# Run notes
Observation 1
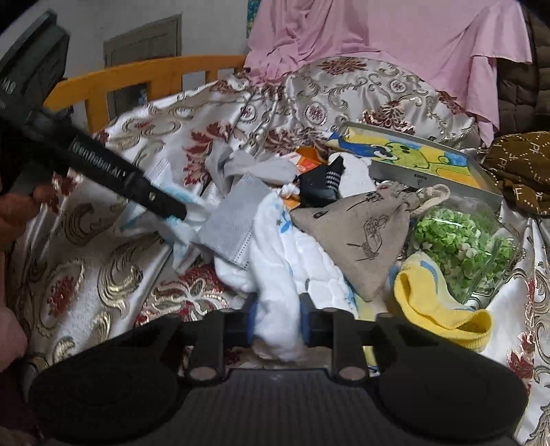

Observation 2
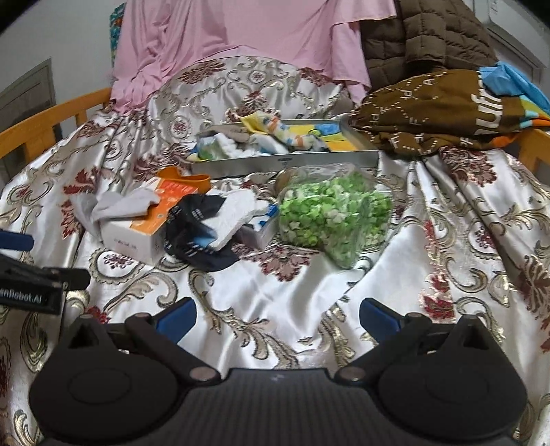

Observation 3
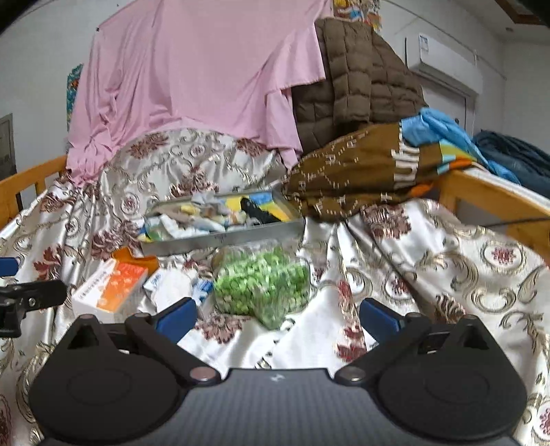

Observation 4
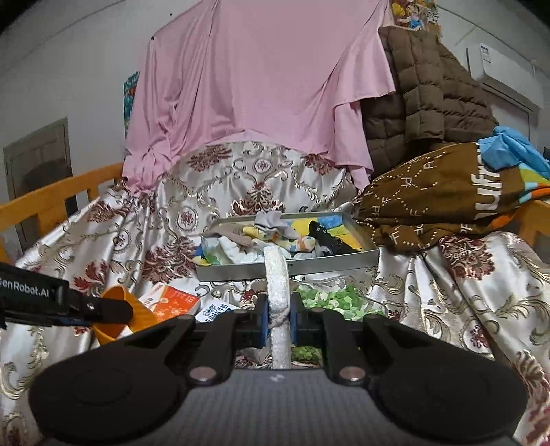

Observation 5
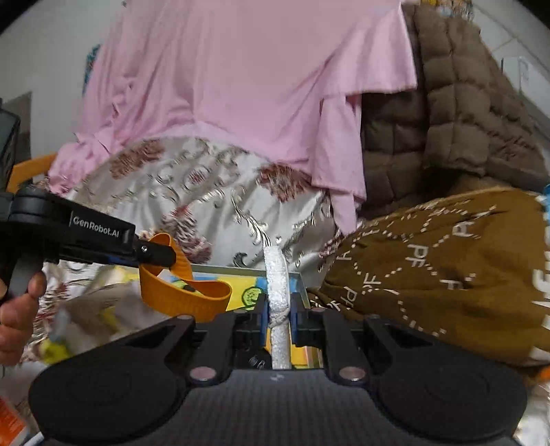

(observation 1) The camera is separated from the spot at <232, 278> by 178 mm.
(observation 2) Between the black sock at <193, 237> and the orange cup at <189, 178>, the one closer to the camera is the black sock.
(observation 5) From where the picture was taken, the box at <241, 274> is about 436 mm away.
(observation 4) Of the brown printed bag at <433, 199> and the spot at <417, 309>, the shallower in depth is the spot at <417, 309>.
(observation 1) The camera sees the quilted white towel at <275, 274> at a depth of 142 mm.
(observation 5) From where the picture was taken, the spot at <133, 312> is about 245 mm away.
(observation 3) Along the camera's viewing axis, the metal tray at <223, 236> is 507 mm out.
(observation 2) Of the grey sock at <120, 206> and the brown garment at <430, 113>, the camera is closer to the grey sock.
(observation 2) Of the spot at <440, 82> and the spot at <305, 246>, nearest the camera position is the spot at <305, 246>.
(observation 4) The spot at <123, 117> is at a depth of 1103 mm.
